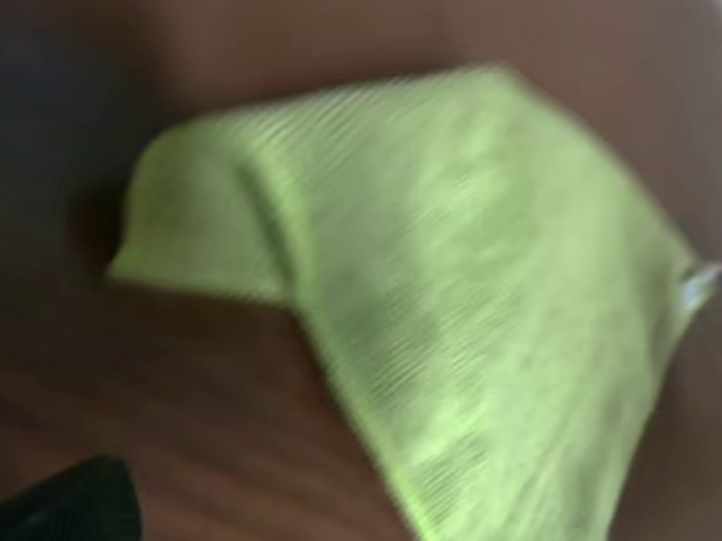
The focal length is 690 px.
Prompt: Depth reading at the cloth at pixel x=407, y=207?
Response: 7.4 inches

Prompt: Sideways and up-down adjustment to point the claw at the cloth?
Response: Left 0.5 inches / up 0.0 inches

